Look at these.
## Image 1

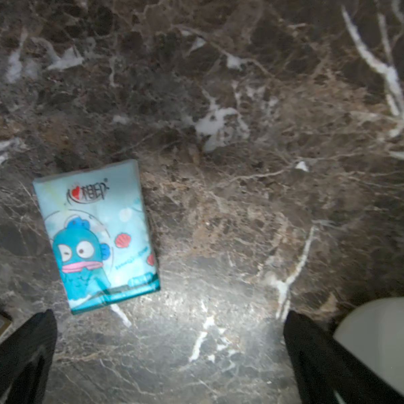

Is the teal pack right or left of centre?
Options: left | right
left

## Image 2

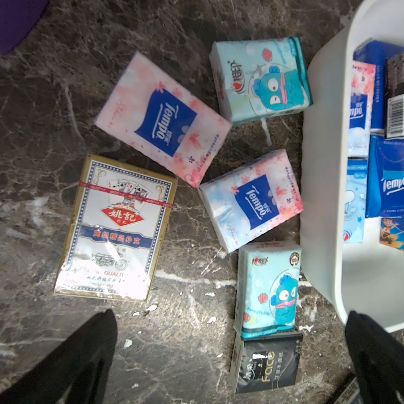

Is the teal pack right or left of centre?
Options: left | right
right

